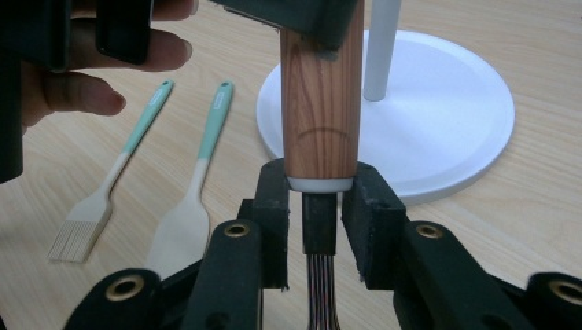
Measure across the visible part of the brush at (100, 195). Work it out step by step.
True size ≈ 19.6 cm
Opposite edges: (63, 260), (166, 81)
Size in pixels = sqrt((166 - 63)^2 + (260 - 81)^2) = 207 px
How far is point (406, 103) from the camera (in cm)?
24.6
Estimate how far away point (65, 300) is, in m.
0.20
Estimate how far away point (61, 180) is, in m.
0.26
